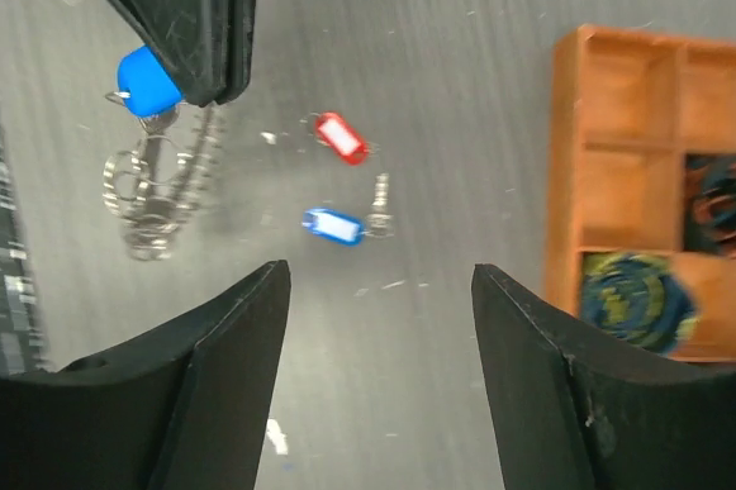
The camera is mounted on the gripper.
To line the blue-tagged key located at (146,82) up with the gripper, the robot's other arm would have to move it in this image to the right.
With respect to the red-tagged key located at (340,138), the blue-tagged key located at (146,82) is positioned to the left in the frame.
Along the camera's depth axis, the blue-tagged key located at (146,82) relative to the red-tagged key located at (340,138) is closer.
